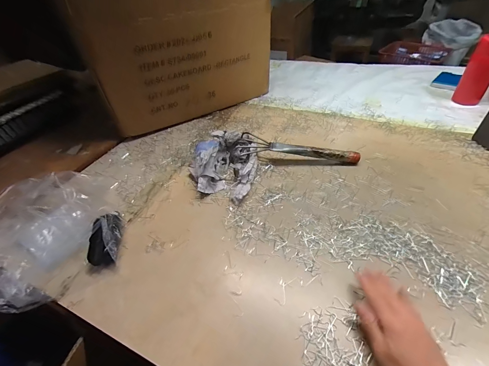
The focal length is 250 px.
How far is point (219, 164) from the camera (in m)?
0.573
